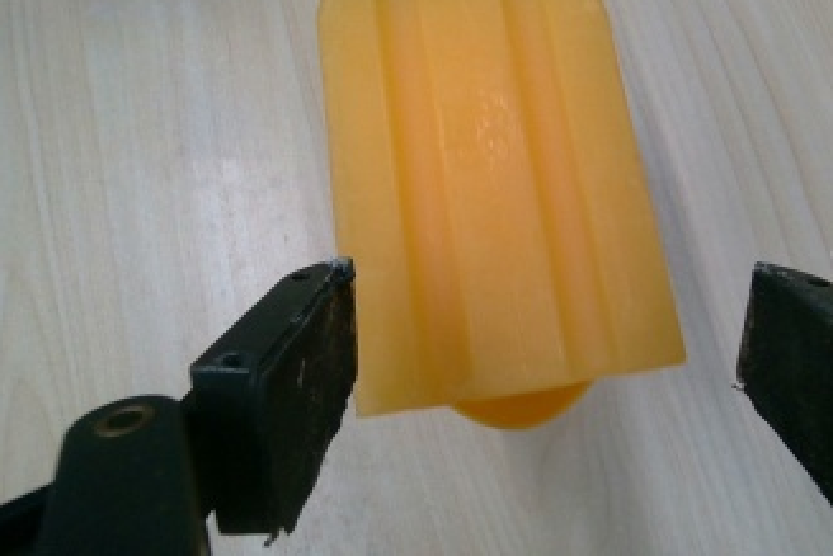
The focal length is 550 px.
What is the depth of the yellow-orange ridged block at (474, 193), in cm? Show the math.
Physical span ≈ 7.2 cm
Edge pixels: (337, 210), (642, 174)
Apparent span = √((642 − 337)² + (210 − 174)²) = 307 px
Distance = focal length × physical span ÷ apparent span = 550 × 7.2 ÷ 307 = 12.9 cm
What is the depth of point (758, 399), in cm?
9.2
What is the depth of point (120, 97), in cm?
22.7
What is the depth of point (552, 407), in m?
0.14
